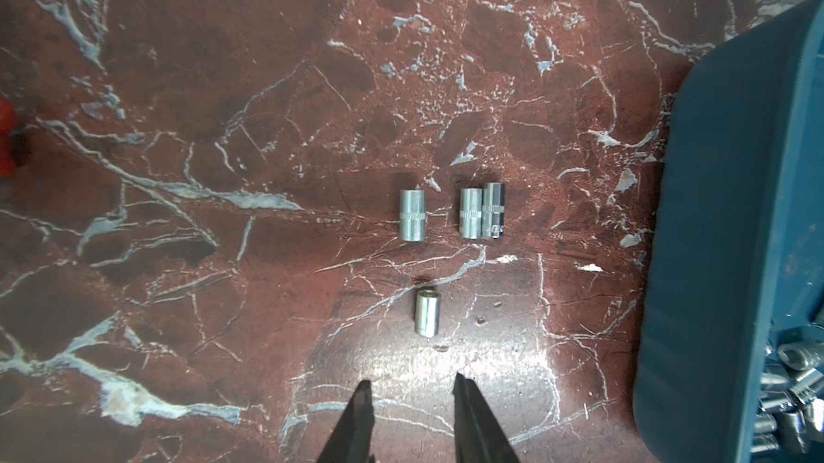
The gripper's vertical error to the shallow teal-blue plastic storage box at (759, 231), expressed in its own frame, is 32 millimetres up.
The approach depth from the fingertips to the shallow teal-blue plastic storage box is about 37 millimetres.
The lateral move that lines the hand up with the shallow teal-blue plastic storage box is 125 millimetres right.
